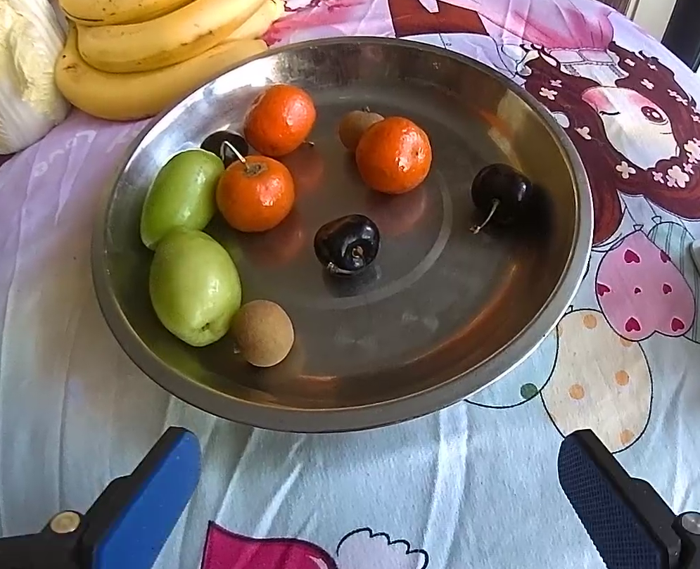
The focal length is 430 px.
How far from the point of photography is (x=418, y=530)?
0.129 metres

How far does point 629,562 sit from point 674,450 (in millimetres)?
105

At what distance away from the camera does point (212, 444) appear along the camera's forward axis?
15.0 cm

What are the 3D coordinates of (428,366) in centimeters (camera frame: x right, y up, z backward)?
(3.0, -3.1, -15.9)

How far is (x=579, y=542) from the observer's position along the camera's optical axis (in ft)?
0.389

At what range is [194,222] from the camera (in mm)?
189

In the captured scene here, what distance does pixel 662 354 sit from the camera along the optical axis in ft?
0.505

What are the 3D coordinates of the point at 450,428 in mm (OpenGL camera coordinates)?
(36, -52, -147)

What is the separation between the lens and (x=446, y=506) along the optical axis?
132 mm

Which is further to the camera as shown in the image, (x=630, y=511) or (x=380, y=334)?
(x=380, y=334)

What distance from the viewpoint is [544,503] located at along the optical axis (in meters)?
0.128

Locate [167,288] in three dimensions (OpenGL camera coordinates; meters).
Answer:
(-0.072, -0.001, -0.159)

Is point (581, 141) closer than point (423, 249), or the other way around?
point (423, 249)

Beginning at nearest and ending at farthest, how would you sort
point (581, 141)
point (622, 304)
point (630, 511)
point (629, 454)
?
point (630, 511)
point (629, 454)
point (622, 304)
point (581, 141)

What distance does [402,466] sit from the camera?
0.141 m

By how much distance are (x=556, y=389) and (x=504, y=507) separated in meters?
0.051

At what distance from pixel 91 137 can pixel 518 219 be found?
0.941 ft

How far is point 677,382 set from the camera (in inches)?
5.75

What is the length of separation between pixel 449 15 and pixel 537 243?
0.260 m

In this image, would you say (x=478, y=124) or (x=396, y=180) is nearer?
(x=396, y=180)

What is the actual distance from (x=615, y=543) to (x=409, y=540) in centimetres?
7.8

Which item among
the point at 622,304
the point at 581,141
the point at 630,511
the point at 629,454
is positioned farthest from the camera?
the point at 581,141

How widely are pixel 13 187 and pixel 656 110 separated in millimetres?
473
